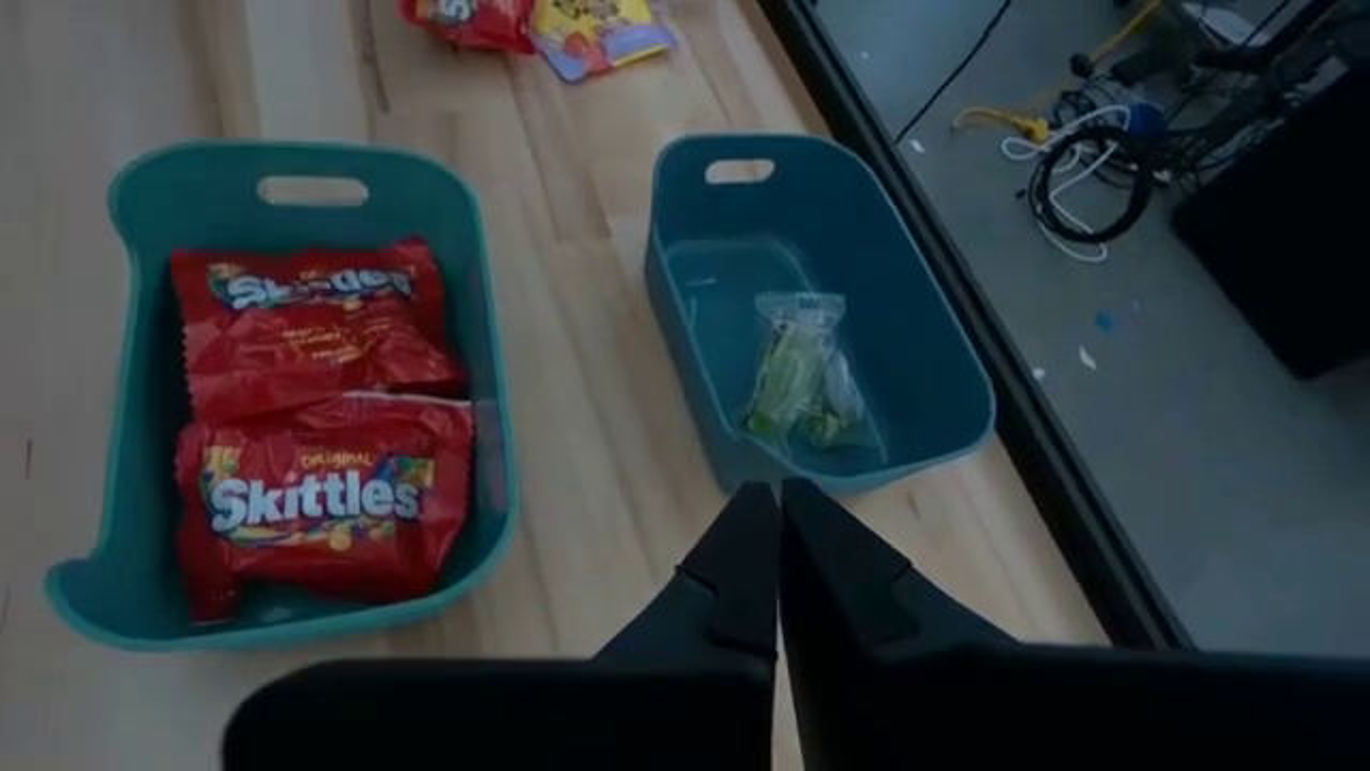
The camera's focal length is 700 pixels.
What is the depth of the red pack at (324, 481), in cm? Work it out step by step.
Real span ≈ 5.7 cm
Opposite edges: (316, 404), (336, 596)
Span in pixels = sqrt((336 - 316)^2 + (596 - 404)^2) = 193 px
Distance = focal length * real span / span in pixels = 700 * 5.7 / 193 = 20.7 cm
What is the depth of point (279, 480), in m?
0.198
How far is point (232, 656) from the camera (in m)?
0.202
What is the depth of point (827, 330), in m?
0.284
